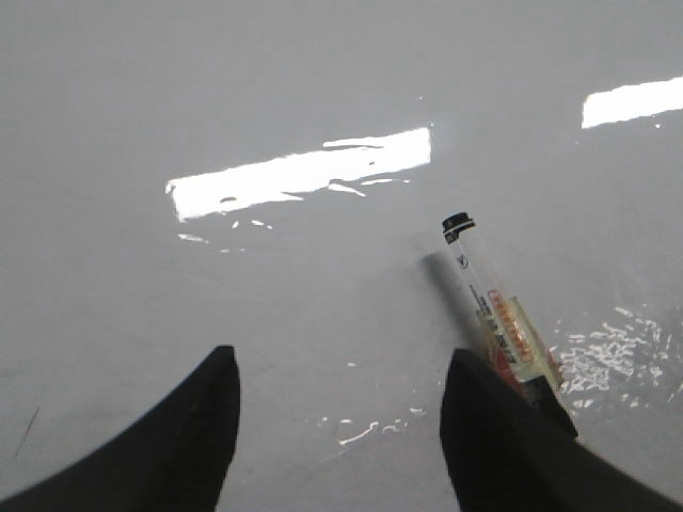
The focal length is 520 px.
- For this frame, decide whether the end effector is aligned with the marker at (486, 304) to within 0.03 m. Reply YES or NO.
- NO
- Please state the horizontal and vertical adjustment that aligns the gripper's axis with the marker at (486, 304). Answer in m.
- Move 0.067 m to the right and 0.041 m down.
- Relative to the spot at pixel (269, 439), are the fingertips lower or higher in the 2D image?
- In the 2D image, the fingertips appear higher than the spot at pixel (269, 439).
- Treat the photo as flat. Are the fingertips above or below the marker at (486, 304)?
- The fingertips appear below the marker at (486, 304) in the photo.
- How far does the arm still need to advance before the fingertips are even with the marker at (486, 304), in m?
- 0.112 m in the pointing direction.
